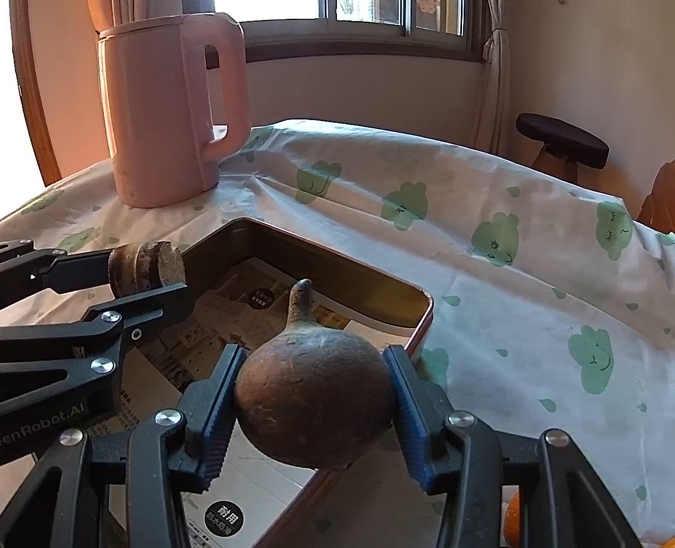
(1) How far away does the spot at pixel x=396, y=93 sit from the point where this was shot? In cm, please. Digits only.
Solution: 146.8
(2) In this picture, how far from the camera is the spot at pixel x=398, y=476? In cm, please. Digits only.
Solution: 14.5
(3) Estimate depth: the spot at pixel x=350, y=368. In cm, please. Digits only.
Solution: 8.7
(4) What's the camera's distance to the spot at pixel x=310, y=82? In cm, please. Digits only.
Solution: 117.0
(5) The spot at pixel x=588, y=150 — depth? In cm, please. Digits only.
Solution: 136.4
